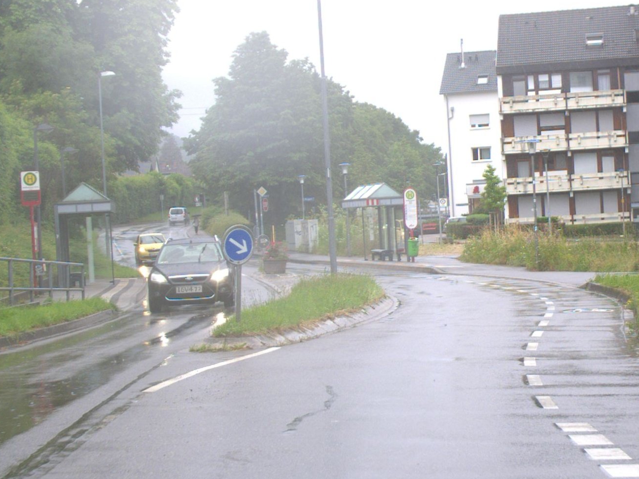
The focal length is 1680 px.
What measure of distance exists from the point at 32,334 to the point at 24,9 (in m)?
51.3

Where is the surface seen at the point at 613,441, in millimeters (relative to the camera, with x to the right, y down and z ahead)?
(2119, 1445, 12074)

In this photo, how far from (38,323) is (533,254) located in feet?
106

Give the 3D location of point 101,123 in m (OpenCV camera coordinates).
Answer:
(-10.12, -5.35, 78.15)

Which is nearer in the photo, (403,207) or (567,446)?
(567,446)

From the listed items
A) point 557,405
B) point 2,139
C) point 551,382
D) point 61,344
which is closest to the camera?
point 557,405

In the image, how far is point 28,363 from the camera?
2605cm

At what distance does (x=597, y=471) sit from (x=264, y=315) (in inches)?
462

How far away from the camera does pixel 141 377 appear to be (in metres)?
18.0

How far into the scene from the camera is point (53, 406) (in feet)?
143

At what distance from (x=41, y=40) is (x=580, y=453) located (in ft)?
200

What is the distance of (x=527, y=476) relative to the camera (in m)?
10.5

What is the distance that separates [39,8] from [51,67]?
474cm

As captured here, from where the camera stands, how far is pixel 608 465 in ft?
35.8

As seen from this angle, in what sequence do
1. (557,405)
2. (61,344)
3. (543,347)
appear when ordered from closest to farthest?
(557,405)
(543,347)
(61,344)

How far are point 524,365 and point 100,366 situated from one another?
19.3 ft

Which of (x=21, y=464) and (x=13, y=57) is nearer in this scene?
(x=21, y=464)

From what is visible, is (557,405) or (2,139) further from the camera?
(2,139)

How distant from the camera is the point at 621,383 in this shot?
53.5 ft

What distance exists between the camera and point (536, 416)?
45.5 feet

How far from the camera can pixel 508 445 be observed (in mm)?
12001

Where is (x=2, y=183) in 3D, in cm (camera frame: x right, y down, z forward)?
(-897, -158, 4773)

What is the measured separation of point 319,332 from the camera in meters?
23.1
